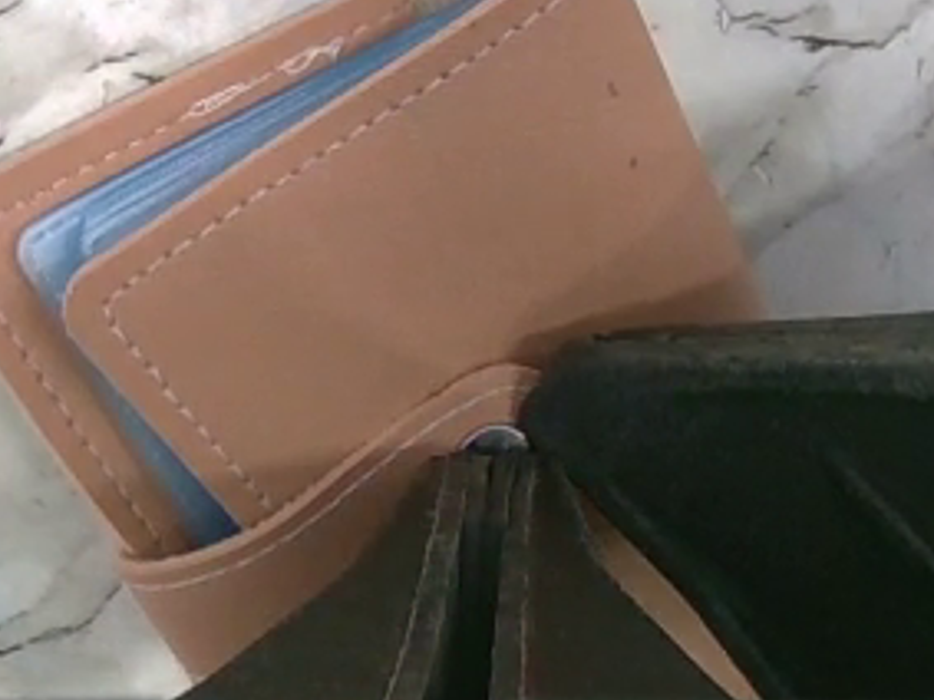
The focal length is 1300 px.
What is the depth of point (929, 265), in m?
0.187
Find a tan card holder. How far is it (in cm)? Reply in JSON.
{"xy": [394, 229], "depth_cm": 13.6}
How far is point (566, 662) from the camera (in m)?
0.087
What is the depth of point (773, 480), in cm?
13.0
